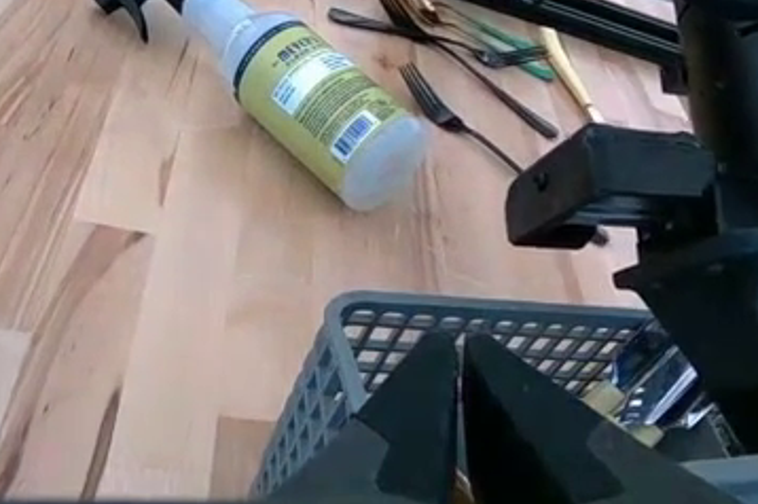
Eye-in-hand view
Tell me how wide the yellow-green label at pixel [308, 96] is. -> Approximately 6.6 cm
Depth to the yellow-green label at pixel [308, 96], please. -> Approximately 40.7 cm
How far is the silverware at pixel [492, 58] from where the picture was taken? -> Approximately 62.6 cm
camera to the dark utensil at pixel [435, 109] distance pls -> Approximately 53.7 cm
